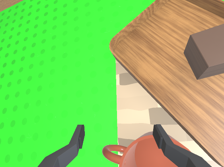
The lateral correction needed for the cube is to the right.
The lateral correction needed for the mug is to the right.
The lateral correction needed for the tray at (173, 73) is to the right.
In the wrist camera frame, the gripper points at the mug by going down.
